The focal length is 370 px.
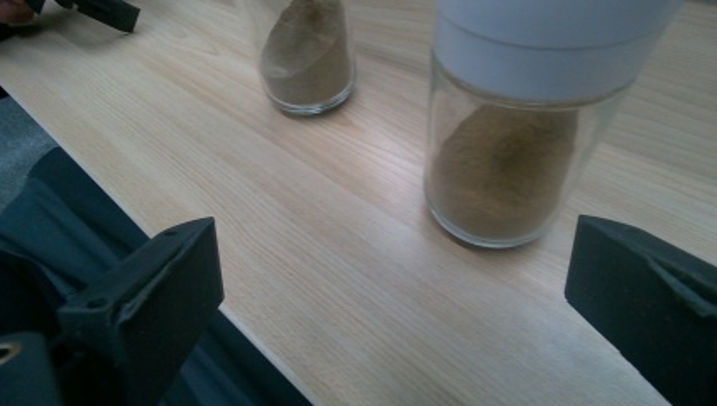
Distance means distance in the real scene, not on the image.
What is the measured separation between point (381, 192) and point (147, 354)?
0.445ft

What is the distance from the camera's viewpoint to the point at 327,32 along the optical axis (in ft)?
0.633

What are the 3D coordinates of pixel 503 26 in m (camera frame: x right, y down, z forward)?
(0.038, -0.046, 0.095)

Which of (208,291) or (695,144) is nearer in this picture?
(208,291)

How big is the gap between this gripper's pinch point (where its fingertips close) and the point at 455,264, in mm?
59

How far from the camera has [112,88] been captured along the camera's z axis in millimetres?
275

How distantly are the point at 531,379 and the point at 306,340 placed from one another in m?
0.083

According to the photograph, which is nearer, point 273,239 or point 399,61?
point 273,239

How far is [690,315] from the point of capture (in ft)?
0.199

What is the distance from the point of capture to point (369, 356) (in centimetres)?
13.8

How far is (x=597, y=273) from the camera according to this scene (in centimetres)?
8.1

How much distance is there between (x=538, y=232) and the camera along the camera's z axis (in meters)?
0.156

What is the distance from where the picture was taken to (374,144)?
207 millimetres

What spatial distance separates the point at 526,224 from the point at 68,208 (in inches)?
11.29

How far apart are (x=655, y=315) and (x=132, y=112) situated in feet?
0.964

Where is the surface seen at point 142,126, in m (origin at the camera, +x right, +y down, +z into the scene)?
(-0.143, -0.051, 0.243)

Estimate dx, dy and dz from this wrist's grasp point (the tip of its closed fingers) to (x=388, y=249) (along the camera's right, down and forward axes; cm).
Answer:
(0.5, 1.4, 5.2)

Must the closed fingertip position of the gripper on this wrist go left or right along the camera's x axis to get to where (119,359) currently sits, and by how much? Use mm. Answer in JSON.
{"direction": "left", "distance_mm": 46}

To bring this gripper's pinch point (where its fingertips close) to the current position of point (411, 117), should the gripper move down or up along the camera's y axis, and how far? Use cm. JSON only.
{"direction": "up", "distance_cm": 5.7}

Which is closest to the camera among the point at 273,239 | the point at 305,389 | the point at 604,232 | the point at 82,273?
the point at 604,232

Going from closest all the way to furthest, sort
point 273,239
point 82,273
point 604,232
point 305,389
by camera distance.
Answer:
point 604,232
point 305,389
point 273,239
point 82,273

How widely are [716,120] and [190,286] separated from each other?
257mm

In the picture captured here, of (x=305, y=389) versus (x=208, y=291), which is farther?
(x=305, y=389)

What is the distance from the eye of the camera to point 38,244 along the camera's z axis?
0.782 feet

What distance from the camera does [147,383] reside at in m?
0.063

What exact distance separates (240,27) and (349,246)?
24.4 cm

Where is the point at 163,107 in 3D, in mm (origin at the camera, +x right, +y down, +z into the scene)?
(-136, -66, 255)
